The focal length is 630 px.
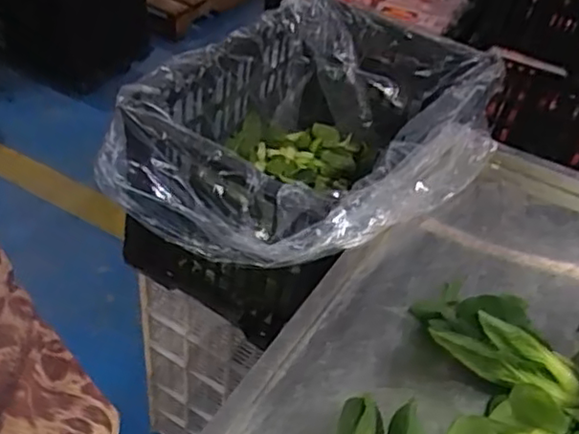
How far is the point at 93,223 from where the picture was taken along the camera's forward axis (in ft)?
6.040

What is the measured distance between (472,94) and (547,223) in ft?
0.655

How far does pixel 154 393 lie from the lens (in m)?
1.231

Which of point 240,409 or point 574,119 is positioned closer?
point 240,409

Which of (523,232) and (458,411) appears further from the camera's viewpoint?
(523,232)

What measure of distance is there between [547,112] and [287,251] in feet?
3.382

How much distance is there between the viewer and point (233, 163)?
73.1 centimetres

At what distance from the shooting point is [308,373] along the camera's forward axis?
1.865 feet

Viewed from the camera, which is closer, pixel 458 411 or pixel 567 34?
pixel 458 411

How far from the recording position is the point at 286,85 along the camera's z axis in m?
1.126

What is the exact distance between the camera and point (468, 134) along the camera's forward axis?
2.763ft

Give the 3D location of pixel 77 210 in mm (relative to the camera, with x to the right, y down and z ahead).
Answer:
(-649, -18, 1882)

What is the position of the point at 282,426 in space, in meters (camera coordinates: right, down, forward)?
(-0.006, 0.181, 0.524)

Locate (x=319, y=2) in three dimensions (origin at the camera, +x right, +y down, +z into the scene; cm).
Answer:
(4.0, -32.1, 102.8)

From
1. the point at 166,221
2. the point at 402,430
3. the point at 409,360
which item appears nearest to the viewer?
the point at 402,430

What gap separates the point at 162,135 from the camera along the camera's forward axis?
75.1 cm

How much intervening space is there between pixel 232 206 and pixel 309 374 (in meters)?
0.231

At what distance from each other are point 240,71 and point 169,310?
43.0 cm

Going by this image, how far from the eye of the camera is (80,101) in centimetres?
224.4

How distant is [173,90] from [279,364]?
437 mm

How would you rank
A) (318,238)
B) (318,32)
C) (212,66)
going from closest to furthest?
(318,238), (212,66), (318,32)

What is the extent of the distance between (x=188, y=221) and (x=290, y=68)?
1.480 ft

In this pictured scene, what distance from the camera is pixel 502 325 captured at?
55.3 cm
